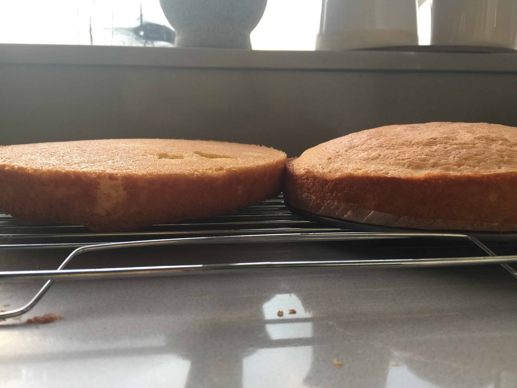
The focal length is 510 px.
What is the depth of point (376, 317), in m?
0.308
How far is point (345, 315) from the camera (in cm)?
30.9
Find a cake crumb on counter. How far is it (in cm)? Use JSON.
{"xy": [45, 318], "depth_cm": 29.7}
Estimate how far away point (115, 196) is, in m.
0.383
